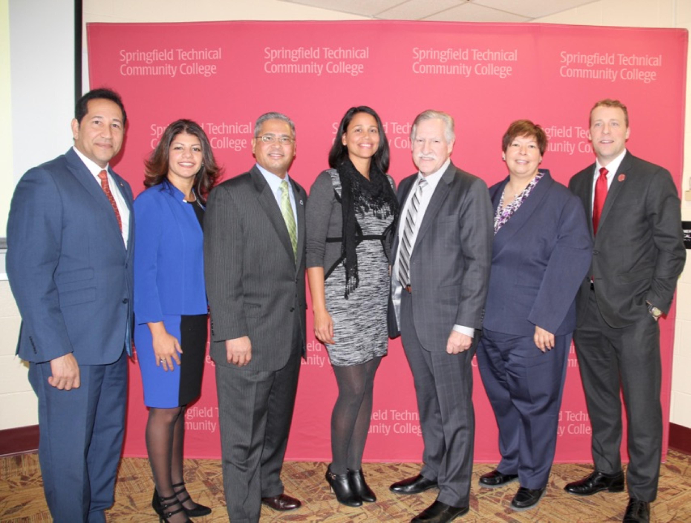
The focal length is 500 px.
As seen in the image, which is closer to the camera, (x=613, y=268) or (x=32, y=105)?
(x=613, y=268)

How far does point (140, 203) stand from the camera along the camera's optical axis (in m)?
2.27

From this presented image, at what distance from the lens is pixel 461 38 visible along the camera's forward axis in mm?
3053

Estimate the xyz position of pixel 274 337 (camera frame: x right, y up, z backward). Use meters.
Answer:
(-0.32, -0.34, -2.23)

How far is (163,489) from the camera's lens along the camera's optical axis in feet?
7.64

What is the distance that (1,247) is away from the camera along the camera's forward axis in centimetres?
312

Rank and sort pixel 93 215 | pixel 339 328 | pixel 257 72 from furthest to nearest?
1. pixel 257 72
2. pixel 339 328
3. pixel 93 215

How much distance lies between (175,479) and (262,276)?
3.80 ft

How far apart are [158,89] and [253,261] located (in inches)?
61.6

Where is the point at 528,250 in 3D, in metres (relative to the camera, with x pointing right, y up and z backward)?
(0.91, 0.05, -2.49)

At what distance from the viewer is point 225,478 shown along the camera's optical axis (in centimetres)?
221

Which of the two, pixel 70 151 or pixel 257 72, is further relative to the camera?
pixel 257 72

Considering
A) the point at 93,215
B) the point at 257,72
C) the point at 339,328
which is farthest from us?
the point at 257,72

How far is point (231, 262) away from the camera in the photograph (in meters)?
2.11

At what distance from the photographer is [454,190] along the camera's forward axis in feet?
7.82

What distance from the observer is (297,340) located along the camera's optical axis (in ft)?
7.83

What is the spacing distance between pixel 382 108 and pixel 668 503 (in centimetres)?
275

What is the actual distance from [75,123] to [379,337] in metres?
1.71

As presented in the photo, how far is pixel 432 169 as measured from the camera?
245 centimetres

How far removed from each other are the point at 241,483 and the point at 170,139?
159cm

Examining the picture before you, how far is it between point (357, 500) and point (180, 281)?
148cm

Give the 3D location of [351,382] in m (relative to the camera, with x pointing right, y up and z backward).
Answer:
(0.03, -0.60, -2.49)

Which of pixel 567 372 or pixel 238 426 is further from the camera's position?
pixel 567 372
